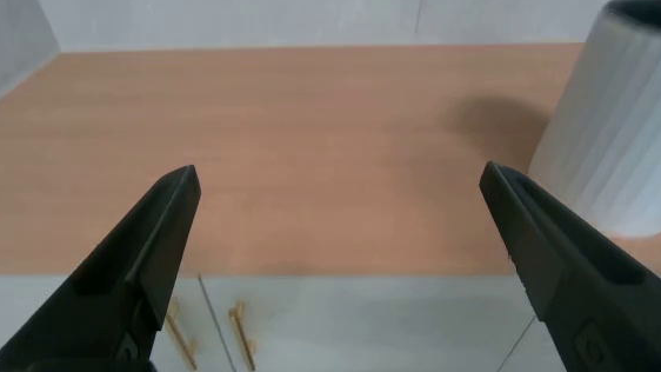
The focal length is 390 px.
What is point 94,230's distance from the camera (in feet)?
1.38

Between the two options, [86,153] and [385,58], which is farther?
[385,58]

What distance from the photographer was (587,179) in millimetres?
404

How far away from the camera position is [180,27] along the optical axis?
805mm

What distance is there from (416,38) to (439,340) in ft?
2.04

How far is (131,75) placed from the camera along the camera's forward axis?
0.73 m

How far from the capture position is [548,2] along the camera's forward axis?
79.9 cm

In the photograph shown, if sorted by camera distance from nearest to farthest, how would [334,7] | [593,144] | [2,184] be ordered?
1. [593,144]
2. [2,184]
3. [334,7]

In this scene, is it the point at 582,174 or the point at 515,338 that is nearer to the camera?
the point at 582,174

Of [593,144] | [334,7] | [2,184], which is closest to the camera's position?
[593,144]

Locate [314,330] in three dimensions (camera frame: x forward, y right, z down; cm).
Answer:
(48.7, -2.1, 18.6)

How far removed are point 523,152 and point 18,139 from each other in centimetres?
75.2

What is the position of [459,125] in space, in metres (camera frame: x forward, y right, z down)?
(0.594, 0.196, -0.093)

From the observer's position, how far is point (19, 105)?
2.100 ft

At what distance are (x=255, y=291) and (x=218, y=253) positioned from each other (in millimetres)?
60

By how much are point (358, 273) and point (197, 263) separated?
0.542ft

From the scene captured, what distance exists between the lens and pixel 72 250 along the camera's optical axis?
0.40m

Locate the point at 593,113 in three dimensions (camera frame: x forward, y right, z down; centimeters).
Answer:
(37.8, 25.5, -7.0)

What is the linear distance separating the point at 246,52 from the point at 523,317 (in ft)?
2.31

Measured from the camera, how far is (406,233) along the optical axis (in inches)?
16.62

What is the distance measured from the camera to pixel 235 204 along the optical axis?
1.489ft

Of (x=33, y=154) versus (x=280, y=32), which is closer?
(x=33, y=154)

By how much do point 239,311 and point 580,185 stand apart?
400 mm
